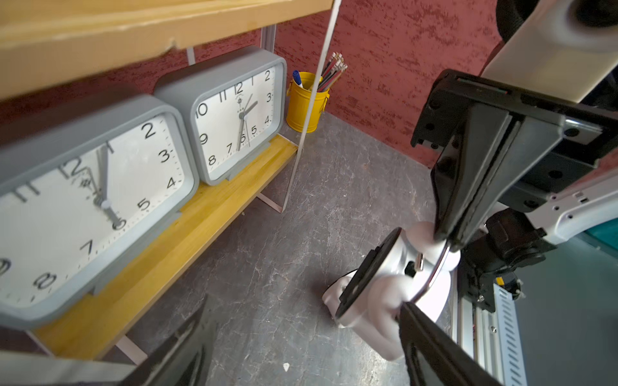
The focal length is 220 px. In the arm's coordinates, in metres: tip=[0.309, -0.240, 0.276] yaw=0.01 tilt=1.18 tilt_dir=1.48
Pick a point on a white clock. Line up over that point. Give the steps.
White clock: pixel (385, 293)
Spot straight below the gripper: (262, 362)
Gap right in the image ≈ 0.050 m
Gap up in the image ≈ 0.014 m
Image right, in the arm's axes = (cos(yaw), sin(yaw)) = (cos(0.01), sin(0.01)) = (1.000, 0.010)
Image up, in the arm's axes = (-sin(yaw), cos(yaw)) = (-0.010, 1.000)
Move = gap right · image right + gap up · image up = 0.050 · (1.000, 0.010) + 0.014 · (-0.010, 1.000) = (0.050, 0.015) m
New position = tip + move = (0.309, -0.240) + (0.050, 0.015) = (0.359, -0.225) m
Length of the move = √(0.050² + 0.015²) = 0.052 m
Lined up before moving (within 0.02 m)? 0.052 ≥ 0.02, so no
